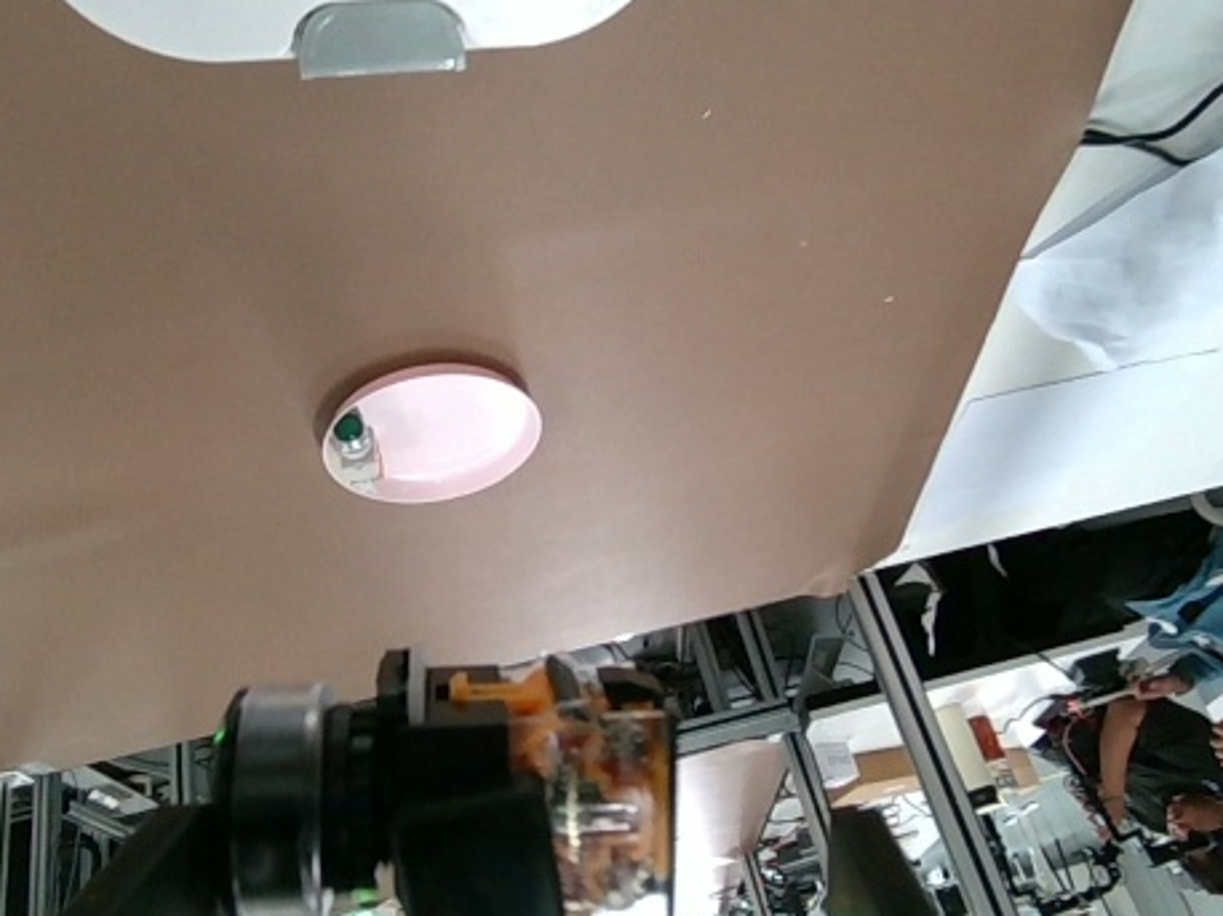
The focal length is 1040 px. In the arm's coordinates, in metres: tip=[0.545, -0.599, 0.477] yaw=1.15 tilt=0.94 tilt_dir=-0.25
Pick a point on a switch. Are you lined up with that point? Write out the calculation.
Switch: pixel (596, 794)
Where the gripper would land if lowered vertically: (523, 864)
Gap right in the image ≈ 0.014 m
Gap up in the image ≈ 0.003 m
Image right, in the arm's axes = (cos(yaw), sin(yaw)) = (cos(1.15), sin(1.15)) = (0.408, 0.913)
Image up, in the arm's axes = (-sin(yaw), cos(yaw)) = (-0.913, 0.408)
Move = gap right × image right + gap up × image up = 0.014 × (0.408, 0.913) + 0.003 × (-0.913, 0.408) = (0.003, 0.014) m
Goal = tip + move = (0.545, -0.599) + (0.003, 0.014) = (0.548, -0.585) m
Length of the move = √(0.003² + 0.014²) = 0.014 m
Lined up (within 0.02 m)? 0.014 < 0.02, so yes
